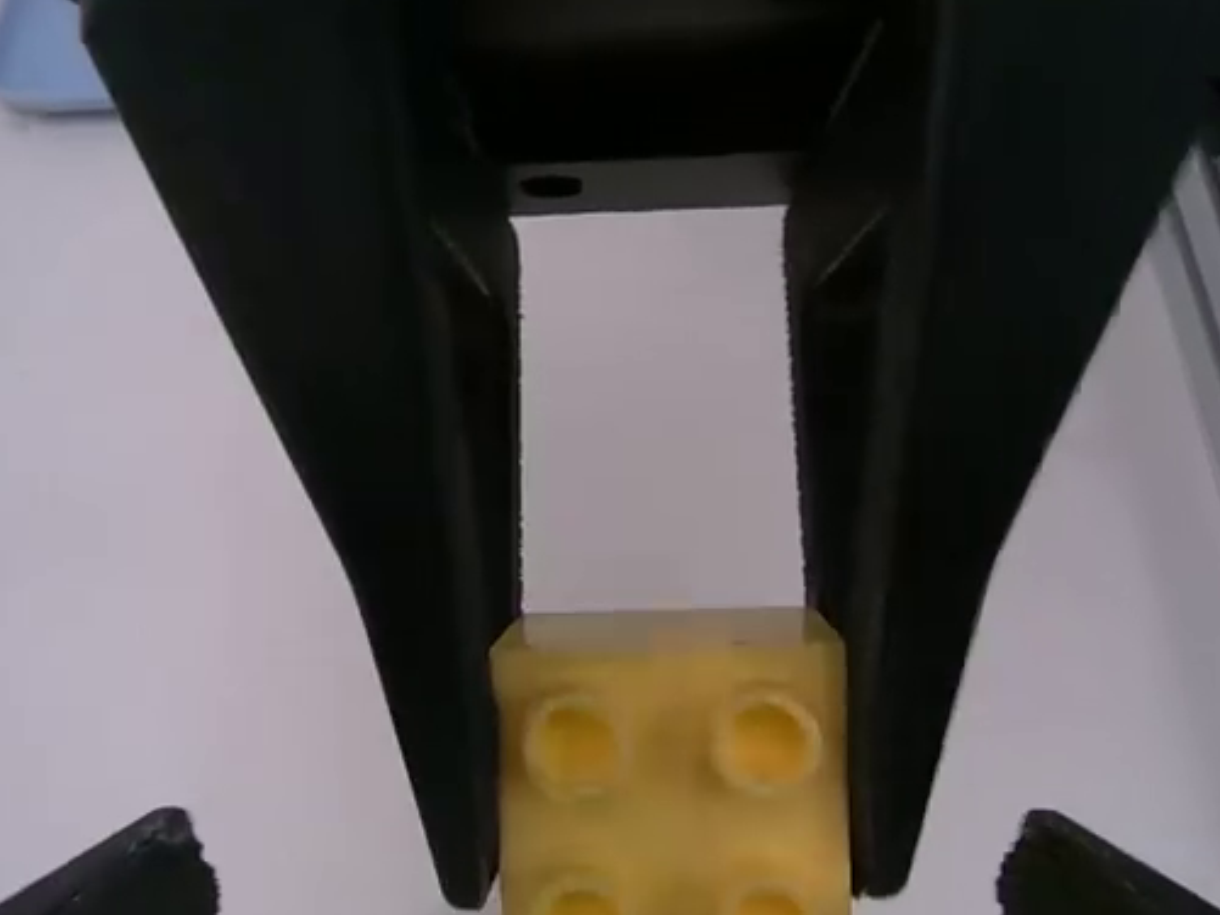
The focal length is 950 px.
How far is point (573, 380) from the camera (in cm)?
37.8
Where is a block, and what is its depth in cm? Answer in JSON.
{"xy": [673, 838], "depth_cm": 8.3}
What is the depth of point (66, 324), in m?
0.400
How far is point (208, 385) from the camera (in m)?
0.384
